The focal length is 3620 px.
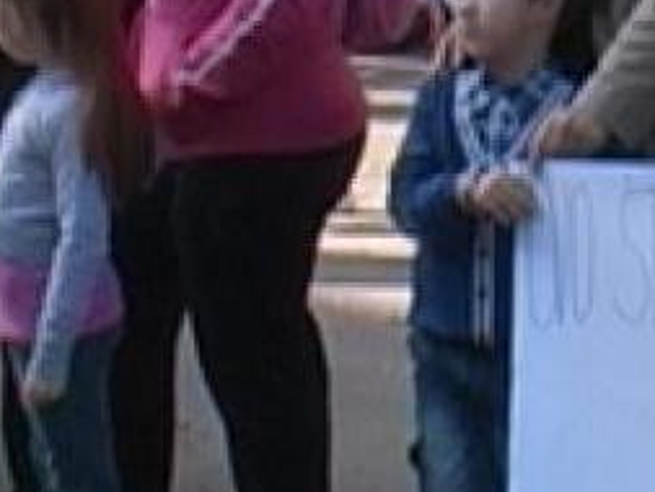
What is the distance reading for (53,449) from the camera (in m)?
5.80

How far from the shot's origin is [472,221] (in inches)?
212

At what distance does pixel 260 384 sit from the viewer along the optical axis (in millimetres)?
6126

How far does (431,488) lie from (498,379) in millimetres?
227

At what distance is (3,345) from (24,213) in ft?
1.10

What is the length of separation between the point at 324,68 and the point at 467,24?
0.61 meters

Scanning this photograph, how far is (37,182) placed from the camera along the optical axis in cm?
579

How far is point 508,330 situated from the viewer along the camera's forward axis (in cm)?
548

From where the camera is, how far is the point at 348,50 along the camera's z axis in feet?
20.1

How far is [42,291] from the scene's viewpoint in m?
5.80

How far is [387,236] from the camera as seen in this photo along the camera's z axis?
991cm

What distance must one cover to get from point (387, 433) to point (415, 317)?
2044mm

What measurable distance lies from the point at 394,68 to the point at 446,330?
748 cm

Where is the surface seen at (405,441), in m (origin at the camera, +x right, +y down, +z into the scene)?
(0.16, 0.41, 7.63)

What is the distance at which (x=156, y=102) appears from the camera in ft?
19.6

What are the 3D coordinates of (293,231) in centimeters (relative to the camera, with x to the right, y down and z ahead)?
(-6, -2, 606)

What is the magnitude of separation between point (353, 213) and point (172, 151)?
4282mm

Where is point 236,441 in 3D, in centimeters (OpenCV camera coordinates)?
(-15, 33, 617)
